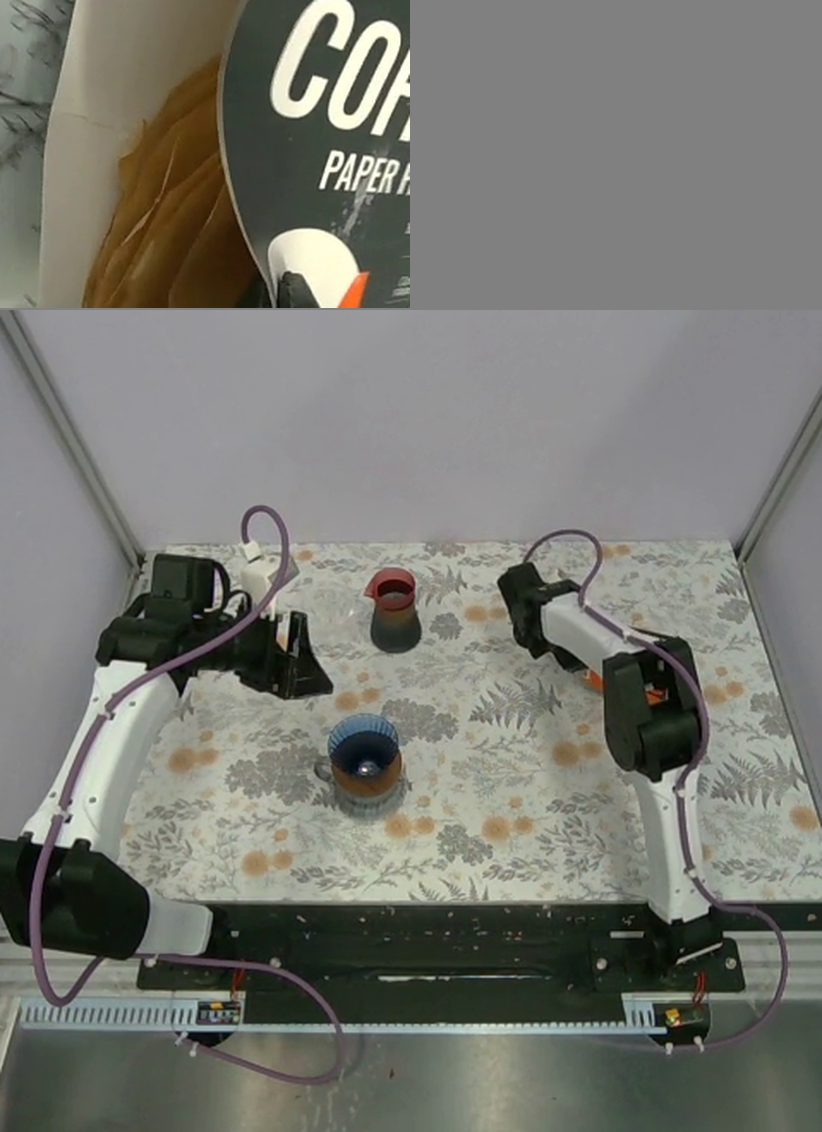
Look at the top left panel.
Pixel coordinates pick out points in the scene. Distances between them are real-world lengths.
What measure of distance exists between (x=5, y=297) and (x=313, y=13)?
104mm

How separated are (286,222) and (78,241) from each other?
0.051 meters

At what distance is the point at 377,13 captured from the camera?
0.125 meters

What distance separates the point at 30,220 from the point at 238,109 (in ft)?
0.234

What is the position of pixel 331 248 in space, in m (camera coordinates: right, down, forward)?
(0.030, 0.022, 0.141)

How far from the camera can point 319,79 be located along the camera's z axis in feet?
0.396

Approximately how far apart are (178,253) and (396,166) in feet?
0.189

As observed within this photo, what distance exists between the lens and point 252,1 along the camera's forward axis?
107 mm

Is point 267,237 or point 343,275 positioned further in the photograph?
point 343,275

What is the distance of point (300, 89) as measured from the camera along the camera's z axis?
0.119 m

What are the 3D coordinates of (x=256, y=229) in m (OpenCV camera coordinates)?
(0.010, 0.015, 0.122)

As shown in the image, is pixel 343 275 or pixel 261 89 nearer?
pixel 261 89

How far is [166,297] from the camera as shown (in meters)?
0.138

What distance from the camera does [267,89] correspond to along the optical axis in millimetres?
115

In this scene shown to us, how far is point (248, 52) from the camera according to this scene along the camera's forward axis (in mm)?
110

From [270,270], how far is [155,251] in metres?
0.026

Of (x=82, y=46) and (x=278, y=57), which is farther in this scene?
(x=82, y=46)

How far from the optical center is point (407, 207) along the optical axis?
160 mm

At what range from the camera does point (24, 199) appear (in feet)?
0.508

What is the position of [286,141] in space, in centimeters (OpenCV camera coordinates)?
(1.6, -0.2, 12.1)
